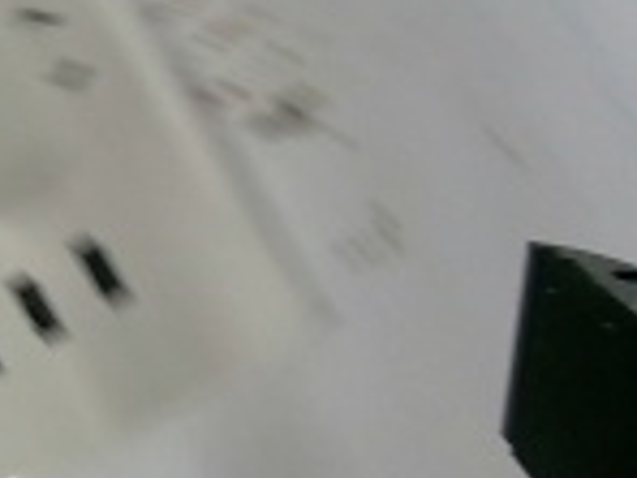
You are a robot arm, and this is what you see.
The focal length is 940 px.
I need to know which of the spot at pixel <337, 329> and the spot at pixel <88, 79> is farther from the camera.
The spot at pixel <337, 329>
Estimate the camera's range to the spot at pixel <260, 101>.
Approximately 20.3 cm
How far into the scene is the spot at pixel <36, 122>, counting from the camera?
Approximately 16.7 cm
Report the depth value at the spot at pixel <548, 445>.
Approximately 11.1 cm
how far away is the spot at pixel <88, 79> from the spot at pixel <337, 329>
Approximately 7.7 cm
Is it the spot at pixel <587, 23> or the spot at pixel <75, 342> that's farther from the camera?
The spot at pixel <587, 23>
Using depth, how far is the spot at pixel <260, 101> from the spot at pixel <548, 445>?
Approximately 11.2 cm
